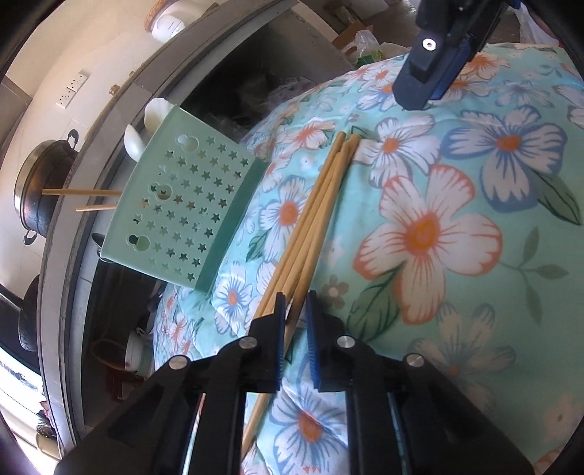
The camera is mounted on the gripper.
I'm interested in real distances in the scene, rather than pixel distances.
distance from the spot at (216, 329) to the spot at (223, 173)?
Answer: around 16 centimeters
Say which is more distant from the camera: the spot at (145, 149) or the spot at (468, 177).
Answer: the spot at (145, 149)
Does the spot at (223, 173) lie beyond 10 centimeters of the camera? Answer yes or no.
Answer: yes
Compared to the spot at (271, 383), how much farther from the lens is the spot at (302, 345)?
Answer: around 4 centimeters
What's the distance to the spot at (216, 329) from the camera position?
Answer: around 19 centimeters
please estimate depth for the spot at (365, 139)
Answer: around 14 centimeters
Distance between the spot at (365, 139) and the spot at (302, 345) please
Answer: around 14 centimeters
